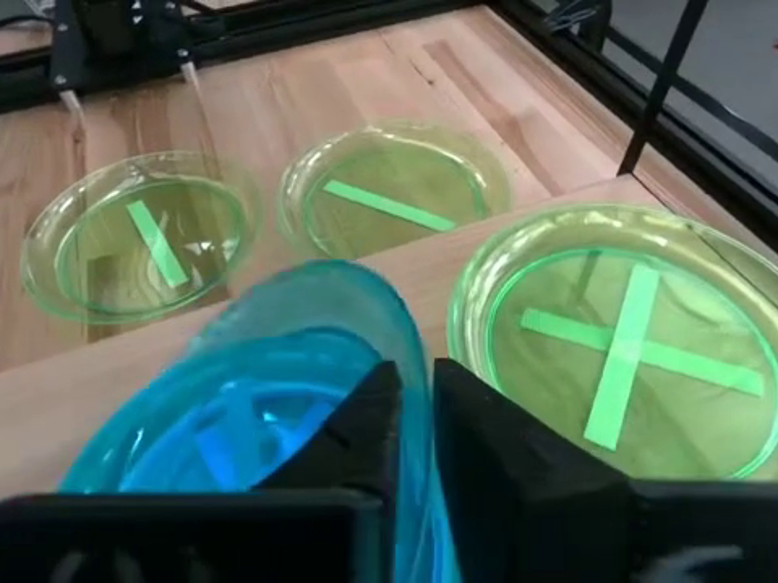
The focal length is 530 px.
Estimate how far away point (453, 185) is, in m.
0.37
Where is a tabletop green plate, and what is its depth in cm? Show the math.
Pixel: (401, 178)
Edge pixels: (278, 218), (489, 153)
Apparent size = sqrt((489 - 278)**2 + (218 - 153)**2) = 221 px
True size ~ 16.3 cm
Distance = focal length * true size / apparent size = 530 * 16.3 / 221 = 39.1 cm
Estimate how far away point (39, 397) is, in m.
0.24
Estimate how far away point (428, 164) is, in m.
0.39
